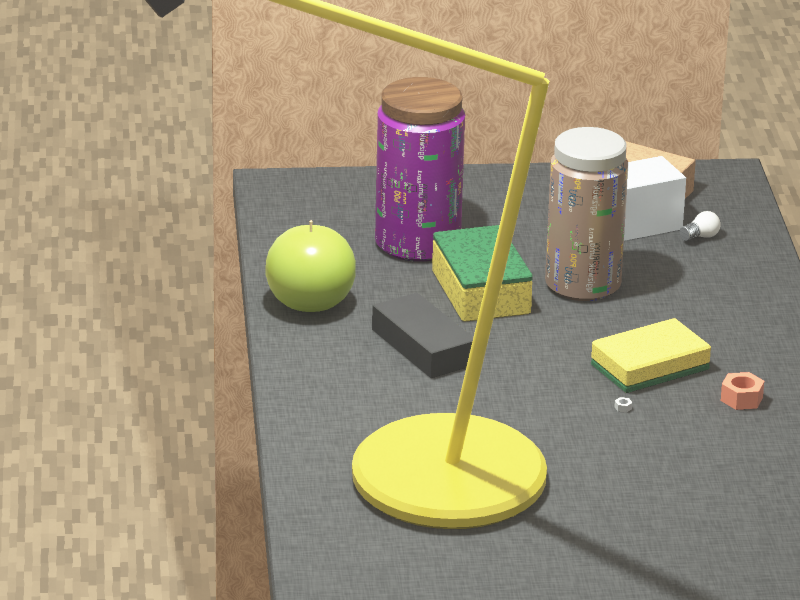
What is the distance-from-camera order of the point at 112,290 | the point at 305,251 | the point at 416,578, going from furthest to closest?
the point at 112,290
the point at 305,251
the point at 416,578

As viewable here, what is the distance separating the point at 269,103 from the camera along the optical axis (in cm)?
340.2

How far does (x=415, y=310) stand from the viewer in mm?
2875

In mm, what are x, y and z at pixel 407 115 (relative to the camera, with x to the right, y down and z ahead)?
(7, -164, 2933)

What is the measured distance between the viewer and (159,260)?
4.686 m

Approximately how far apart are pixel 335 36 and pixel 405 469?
81.9 centimetres

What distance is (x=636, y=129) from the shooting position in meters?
3.454

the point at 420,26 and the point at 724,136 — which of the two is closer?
the point at 420,26

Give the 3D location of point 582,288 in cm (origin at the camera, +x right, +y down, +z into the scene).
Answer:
(16.2, -1.0, 293.6)

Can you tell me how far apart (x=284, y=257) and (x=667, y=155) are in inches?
17.39

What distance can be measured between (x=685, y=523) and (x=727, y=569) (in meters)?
0.070

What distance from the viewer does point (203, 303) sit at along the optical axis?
4580 mm

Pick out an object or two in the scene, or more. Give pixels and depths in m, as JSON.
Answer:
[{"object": "nut", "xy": [742, 390], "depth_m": 2.785}, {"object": "bulb", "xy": [701, 226], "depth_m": 3.041}]

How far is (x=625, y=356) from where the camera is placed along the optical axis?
110.90 inches

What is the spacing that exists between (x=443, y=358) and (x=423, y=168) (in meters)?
0.213

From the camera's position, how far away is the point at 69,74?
5.212m

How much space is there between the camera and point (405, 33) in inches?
97.91

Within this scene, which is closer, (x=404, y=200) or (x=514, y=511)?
(x=514, y=511)
